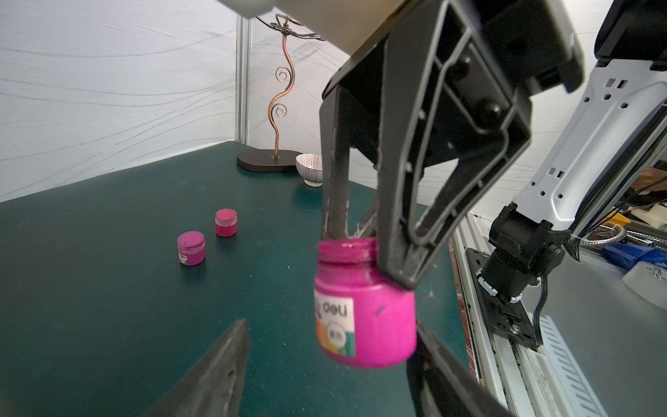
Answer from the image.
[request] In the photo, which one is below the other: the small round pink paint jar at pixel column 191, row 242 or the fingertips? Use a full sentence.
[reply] The fingertips appear below the small round pink paint jar at pixel column 191, row 242 in the photo.
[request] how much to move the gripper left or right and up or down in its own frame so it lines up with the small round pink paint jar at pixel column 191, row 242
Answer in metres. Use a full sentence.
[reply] Move the gripper 0.190 m to the left and 0.104 m down.
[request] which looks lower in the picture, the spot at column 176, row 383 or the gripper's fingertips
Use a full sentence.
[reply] In the picture, the spot at column 176, row 383 appears lower than the gripper's fingertips.
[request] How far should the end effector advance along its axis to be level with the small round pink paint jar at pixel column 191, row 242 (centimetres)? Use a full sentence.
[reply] Counting only the direction the gripper points, the small round pink paint jar at pixel column 191, row 242 is ahead of the jaw tips by 20.1 cm.
